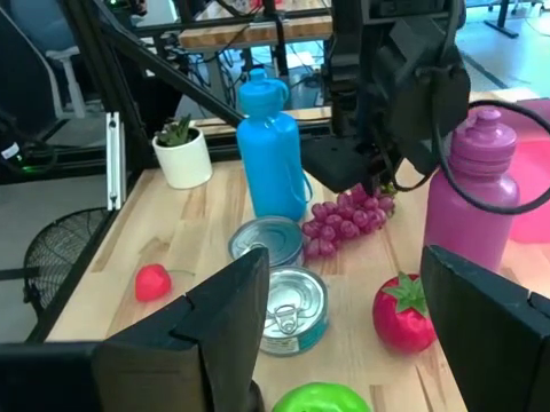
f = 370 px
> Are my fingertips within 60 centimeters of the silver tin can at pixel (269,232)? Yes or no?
yes
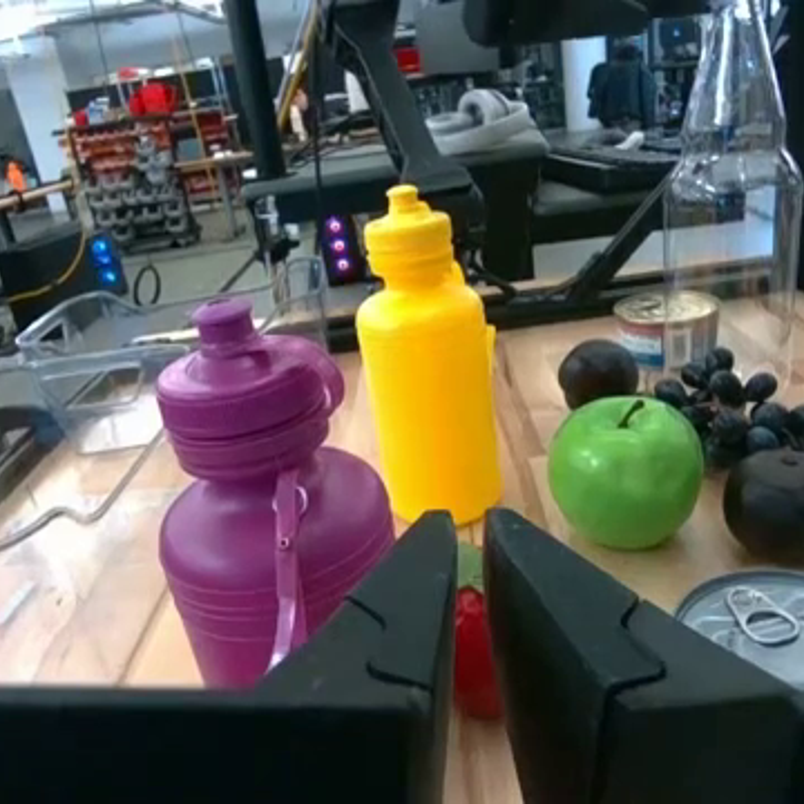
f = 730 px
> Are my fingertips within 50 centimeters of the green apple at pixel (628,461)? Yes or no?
yes
